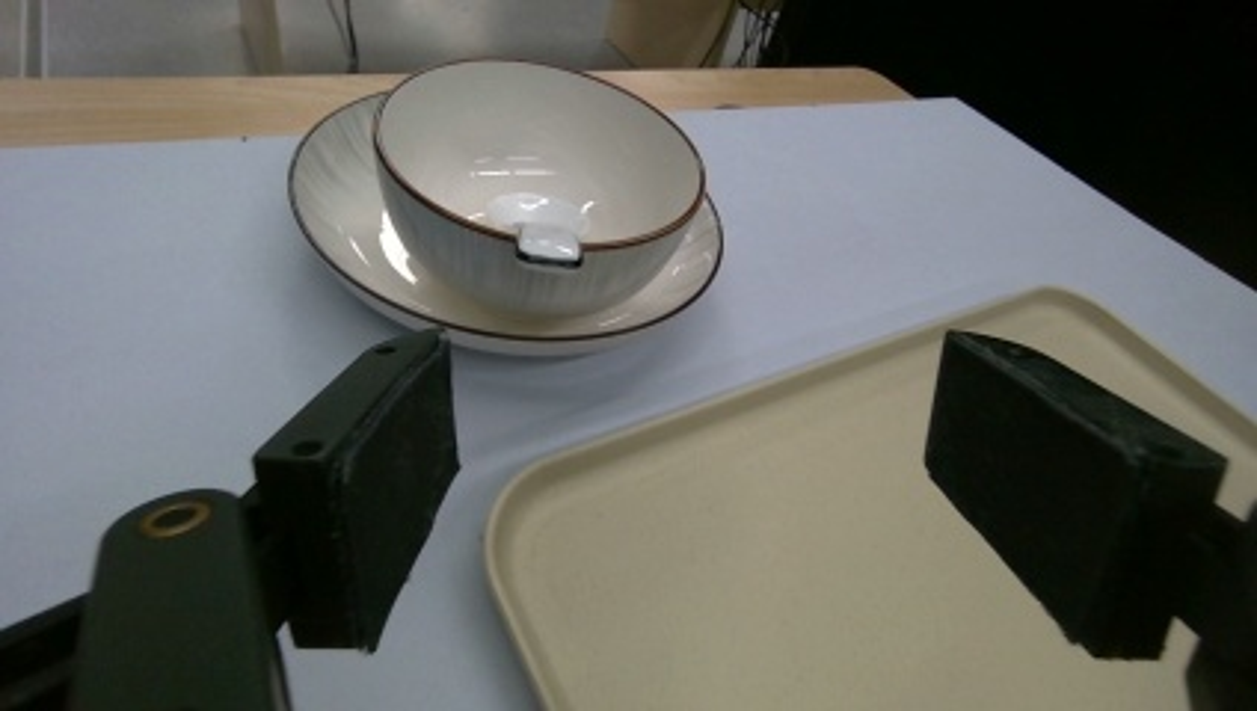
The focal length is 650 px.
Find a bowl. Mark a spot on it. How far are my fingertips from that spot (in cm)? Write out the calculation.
Where the fingertips would meet: pixel (686, 367), depth ≈ 11.2 cm
Bowl: pixel (544, 182), depth ≈ 28.0 cm
Ahead = object depth − fingertip depth = 28.0 − 11.2 = 16.8 cm
Right of the fingertips ≈ -4.7 cm
Down from the fingertips ≈ -7.8 cm
Total distance = √(ahead² + right² + down²) = √(16.8² + (-4.7)² + (-7.8)²) = 19.1 cm
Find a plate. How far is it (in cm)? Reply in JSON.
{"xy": [333, 188], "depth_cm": 26.1}
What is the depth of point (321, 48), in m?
1.525
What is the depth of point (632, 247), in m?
0.201
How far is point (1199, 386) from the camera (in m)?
0.339
